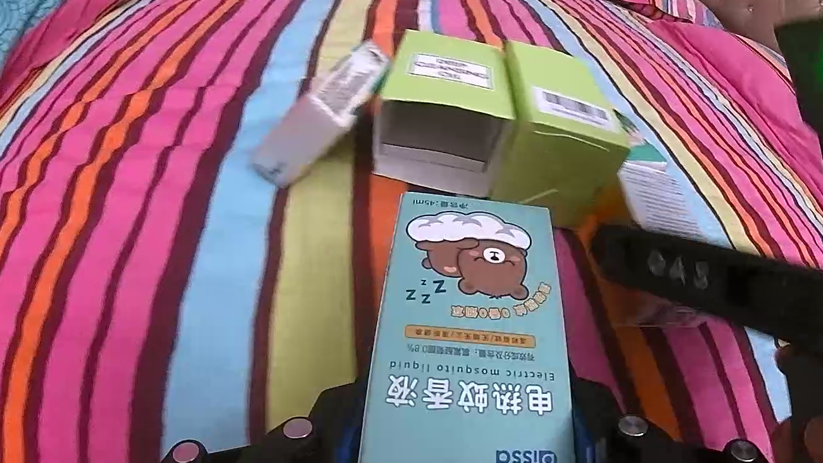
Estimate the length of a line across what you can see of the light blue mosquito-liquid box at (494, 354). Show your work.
Actual size ≈ 4.7 cm
Opposite edges: (374, 345), (567, 361)
Apparent size = √((567 − 374)² + (361 − 345)²) = 194 px
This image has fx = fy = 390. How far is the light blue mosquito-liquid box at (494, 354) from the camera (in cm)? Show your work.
Distance from the camera = focal length × actual size / apparent size = 390 × 4.7 / 194 = 9.4 cm
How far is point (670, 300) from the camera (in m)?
0.10
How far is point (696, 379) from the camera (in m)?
0.15
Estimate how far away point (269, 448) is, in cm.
6.6
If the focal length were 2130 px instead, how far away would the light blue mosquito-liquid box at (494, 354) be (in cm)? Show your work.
Distance from the camera = focal length × actual size / apparent size = 2130 × 4.7 / 194 = 51.6 cm
